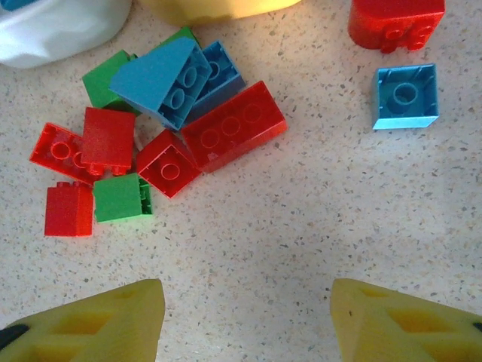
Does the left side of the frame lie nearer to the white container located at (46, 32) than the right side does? Yes
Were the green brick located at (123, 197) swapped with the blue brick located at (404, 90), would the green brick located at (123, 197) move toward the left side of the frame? No
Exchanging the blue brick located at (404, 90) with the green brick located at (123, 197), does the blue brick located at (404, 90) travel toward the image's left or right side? Left
